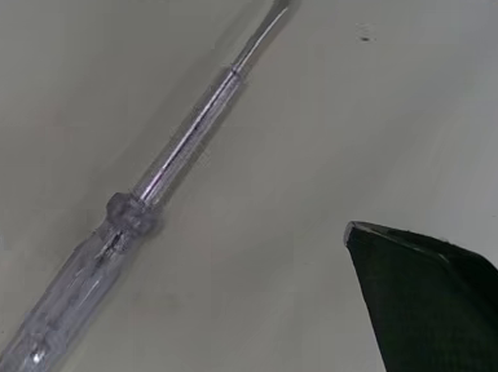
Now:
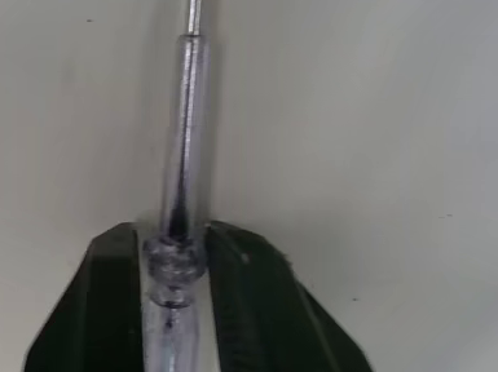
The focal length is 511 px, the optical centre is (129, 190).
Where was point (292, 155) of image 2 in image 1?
[201, 220]
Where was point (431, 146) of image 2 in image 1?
[289, 230]
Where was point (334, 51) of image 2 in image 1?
[239, 155]
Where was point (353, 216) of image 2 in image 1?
[234, 270]
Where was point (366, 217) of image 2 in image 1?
[243, 272]
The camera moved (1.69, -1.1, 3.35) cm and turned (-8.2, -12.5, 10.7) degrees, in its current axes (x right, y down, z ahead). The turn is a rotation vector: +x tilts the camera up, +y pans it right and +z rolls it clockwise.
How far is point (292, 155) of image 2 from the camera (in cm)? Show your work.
Match in image 1: (201, 220)
Lens distortion: small
Corrected for the turn = (201, 220) rotated by (8.2, 12.5, -10.7) degrees = (318, 121)
Parallax in y = 121 - 155 = -34 px
Pixels from centre = 121 - 190 = -69 px
Depth = (focal length × move down - pixels from centre × move ahead) / parallax = (511 × (-1.1) - (-69) × 3.35) / (-34) = (-562.1 - (-231.15)) / (-34) = -330.95 / (-34) = 9.7 cm
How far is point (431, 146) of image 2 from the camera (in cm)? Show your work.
Match in image 1: (289, 230)
Lens distortion: small
Corrected for the turn = (289, 230) rotated by (8.2, 12.5, -10.7) degrees = (421, 112)
Parallax in y = 112 - 146 = -34 px
Pixels from centre = 112 - 190 = -78 px
Depth = (focal length × move down - pixels from centre × move ahead) / parallax = (511 × (-1.1) - (-78) × 3.35) / (-34) = (-562.1 - (-261.3)) / (-34) = -300.8 / (-34) = 8.8 cm
